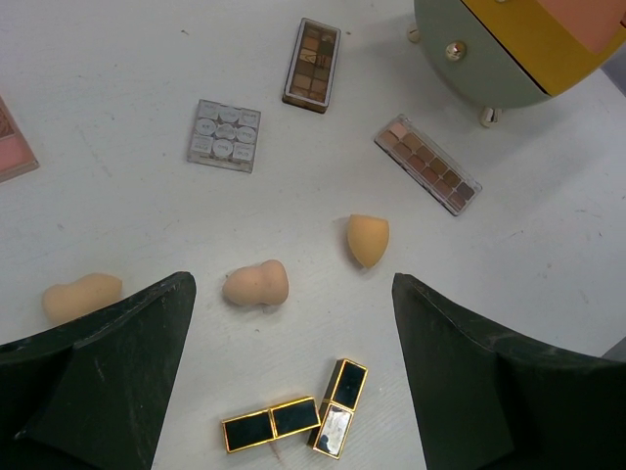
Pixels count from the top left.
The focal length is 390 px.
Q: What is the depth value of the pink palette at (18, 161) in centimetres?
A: 33.5
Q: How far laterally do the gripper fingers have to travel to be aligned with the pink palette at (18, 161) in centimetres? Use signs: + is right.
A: -25.0
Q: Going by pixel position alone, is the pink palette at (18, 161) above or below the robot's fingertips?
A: above
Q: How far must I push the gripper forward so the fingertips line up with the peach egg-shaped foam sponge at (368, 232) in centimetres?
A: 14.9
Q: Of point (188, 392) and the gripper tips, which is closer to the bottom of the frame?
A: point (188, 392)
